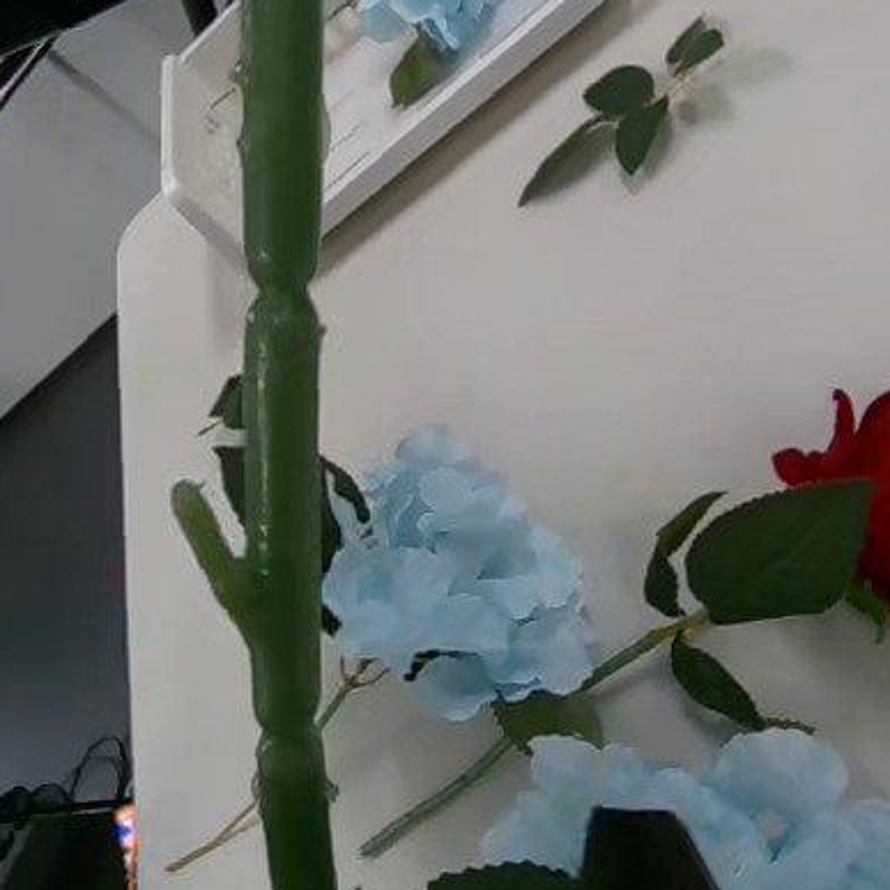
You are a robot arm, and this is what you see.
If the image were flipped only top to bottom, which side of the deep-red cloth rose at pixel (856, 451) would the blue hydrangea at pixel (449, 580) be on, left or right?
Left
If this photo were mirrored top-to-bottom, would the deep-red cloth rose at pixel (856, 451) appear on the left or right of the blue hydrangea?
Right
